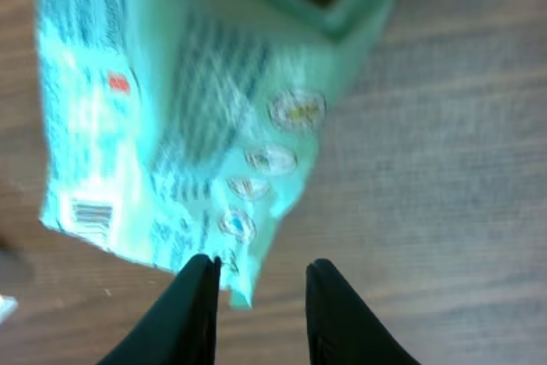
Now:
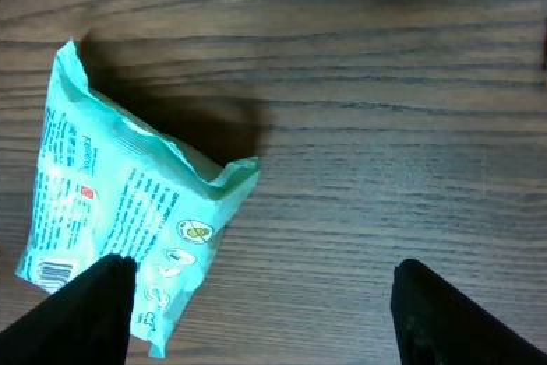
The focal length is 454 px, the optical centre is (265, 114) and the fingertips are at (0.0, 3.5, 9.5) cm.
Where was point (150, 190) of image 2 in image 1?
[222, 50]
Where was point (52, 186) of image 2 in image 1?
[65, 82]
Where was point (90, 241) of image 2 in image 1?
[133, 160]
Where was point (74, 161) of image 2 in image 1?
[91, 30]
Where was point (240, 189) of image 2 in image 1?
[368, 27]
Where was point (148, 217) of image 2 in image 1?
[221, 98]
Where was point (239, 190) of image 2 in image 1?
[366, 29]
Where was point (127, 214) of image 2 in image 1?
[188, 100]
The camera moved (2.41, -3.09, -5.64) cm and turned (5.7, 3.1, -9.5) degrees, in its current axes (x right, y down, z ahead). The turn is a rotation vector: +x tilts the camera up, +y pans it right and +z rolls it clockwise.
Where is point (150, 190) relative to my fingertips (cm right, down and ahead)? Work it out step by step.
Match in image 1: (222, 50)
Lens distortion: small
Without the rotation = (222, 50) rotated by (-5.7, -3.1, 9.5) degrees = (205, 87)
Parallax in y = 87 − 190 = -103 px
Pixels from centre = 87 − 114 = -27 px
Depth = (focal length × move down − pixels from centre × move ahead) ÷ parallax = (454 × (-3.09) − (-27) × (-5.64)) ÷ (-103) = (-1402.86 − 152.28) ÷ (-103) = -1555.14 ÷ (-103) = 15.1 cm
Right of the camera = (x − centre x) × depth ÷ focal length = (150 − 265) × 15.1 ÷ 454 = -3.8 cm
Down from the camera = (y − centre y) × depth ÷ focal length = (190 − 114) × 15.1 ÷ 454 = 2.5 cm
From the fingertips = (right, down, depth) − fingertips = (-3.8, 2.5, 15.1) − (0.0, 3.5, 9.5) = (-3.8, -1.0, 5.6) cm
If I closed now, would that point be between the fingertips? no
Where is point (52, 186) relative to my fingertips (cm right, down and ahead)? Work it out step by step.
Match in image 1: (65, 82)
Lens distortion: small
Without the rotation = (65, 82) rotated by (-5.7, -3.1, 9.5) degrees = (41, 92)
Parallax in y = 92 − 186 = -94 px
Pixels from centre = 92 − 114 = -22 px
Depth = (focal length × move down − pixels from centre × move ahead) ÷ parallax = (454 × (-3.09) − (-22) × (-5.64)) ÷ (-94) = (-1402.86 − 124.08) ÷ (-94) = -1526.94 ÷ (-94) = 16.2 cm
Right of the camera = (x − centre x) × depth ÷ focal length = (52 − 265) × 16.2 ÷ 454 = -7.6 cm
Down from the camera = (y − centre y) × depth ÷ focal length = (186 − 114) × 16.2 ÷ 454 = 2.6 cm
From the fingertips = (right, down, depth) − fingertips = (-7.6, 2.6, 16.2) − (0.0, 3.5, 9.5) = (-7.6, -0.9, 6.7) cm
If I closed now, would that point be between the fingertips? no
